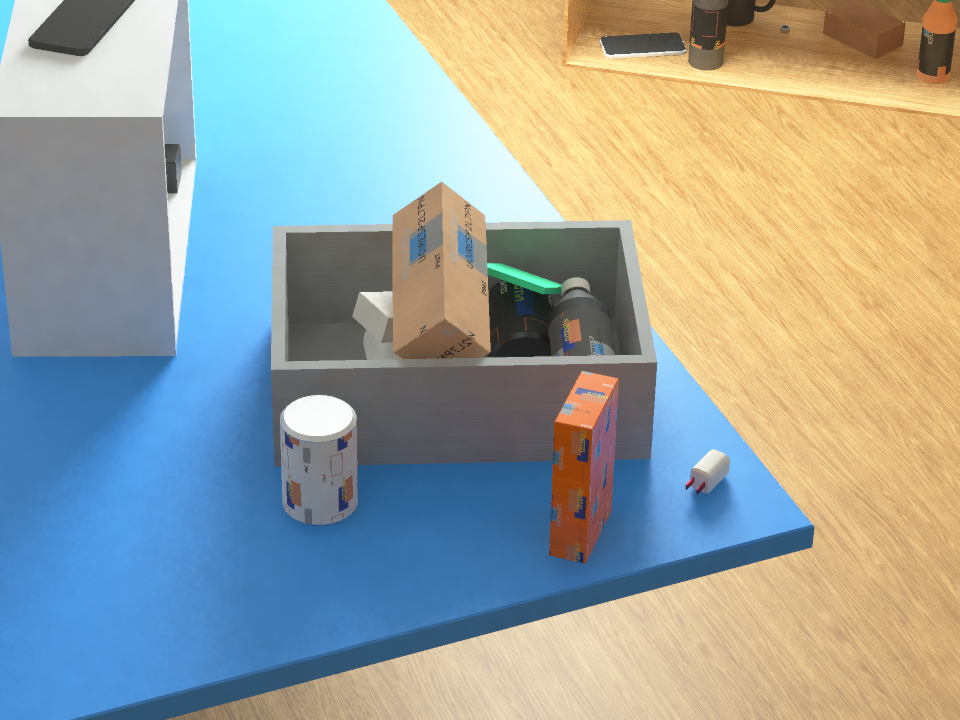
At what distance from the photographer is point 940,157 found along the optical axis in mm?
4426

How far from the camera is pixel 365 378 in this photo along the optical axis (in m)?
2.688

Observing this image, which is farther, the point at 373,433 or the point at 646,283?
the point at 646,283

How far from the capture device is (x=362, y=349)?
290.8 centimetres

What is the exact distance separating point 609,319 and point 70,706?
0.703 m

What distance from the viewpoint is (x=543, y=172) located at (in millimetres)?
4368

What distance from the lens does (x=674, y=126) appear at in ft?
14.738

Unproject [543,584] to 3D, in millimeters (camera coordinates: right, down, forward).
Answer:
(60, 214, 2604)

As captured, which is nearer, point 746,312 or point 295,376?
point 295,376

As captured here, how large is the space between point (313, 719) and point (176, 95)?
777mm

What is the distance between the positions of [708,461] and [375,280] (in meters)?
0.434

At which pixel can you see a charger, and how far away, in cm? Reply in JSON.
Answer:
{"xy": [709, 471], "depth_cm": 270.8}

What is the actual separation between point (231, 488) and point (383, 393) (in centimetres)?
17.9

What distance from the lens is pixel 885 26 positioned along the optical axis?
4673 millimetres

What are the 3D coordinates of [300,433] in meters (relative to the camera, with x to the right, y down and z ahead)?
(-0.171, 0.070, 2.609)

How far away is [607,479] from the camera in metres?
2.646

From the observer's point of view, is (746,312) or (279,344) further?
(746,312)

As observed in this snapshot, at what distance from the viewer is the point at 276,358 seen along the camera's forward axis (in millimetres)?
2691
